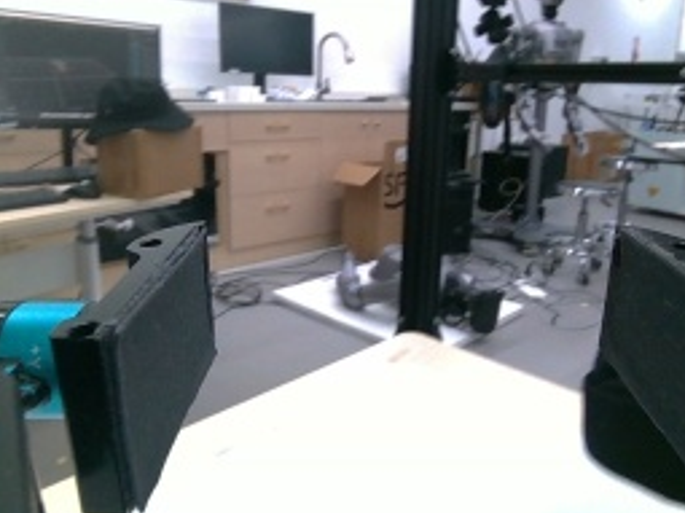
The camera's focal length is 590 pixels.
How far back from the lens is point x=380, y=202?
3.061 m.

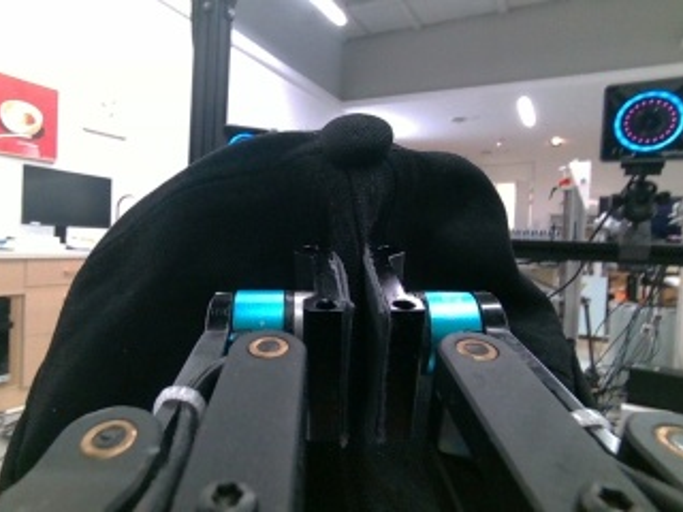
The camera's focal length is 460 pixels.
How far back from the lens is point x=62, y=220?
2.928 m.

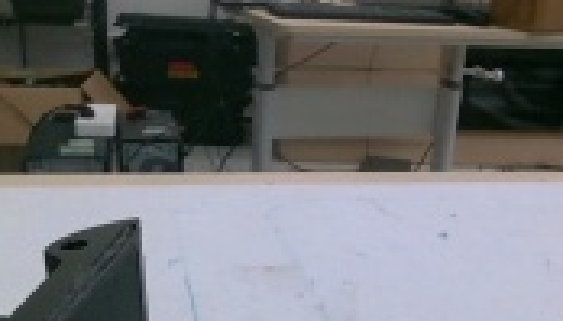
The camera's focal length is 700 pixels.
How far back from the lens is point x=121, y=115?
1.941 m.

